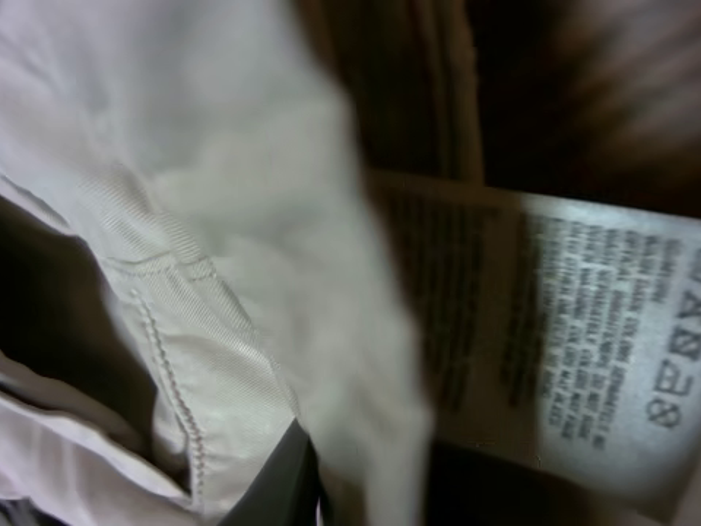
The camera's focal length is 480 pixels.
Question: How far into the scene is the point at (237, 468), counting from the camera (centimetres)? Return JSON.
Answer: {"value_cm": 15.0}

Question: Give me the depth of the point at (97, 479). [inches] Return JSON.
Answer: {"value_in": 6.7}

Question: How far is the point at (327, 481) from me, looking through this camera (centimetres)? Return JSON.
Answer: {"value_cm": 8.0}

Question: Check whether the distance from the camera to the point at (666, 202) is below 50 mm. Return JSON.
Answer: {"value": false}

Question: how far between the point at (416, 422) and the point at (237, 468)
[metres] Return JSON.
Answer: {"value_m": 0.090}

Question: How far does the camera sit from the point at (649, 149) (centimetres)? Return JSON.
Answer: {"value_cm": 7.1}

